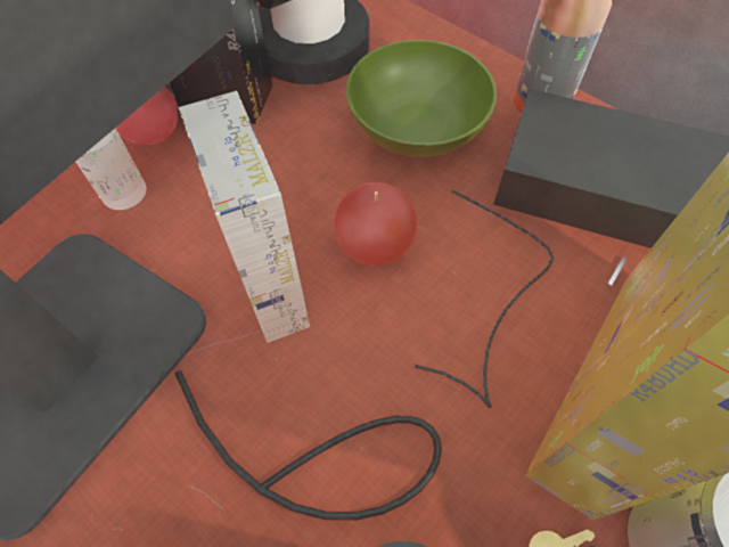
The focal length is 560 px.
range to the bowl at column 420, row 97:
61cm
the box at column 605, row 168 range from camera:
49cm
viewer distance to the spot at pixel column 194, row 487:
41cm
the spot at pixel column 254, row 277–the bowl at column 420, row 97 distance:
33cm
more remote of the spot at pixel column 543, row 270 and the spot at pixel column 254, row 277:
the spot at pixel column 543, row 270
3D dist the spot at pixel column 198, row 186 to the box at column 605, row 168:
38cm
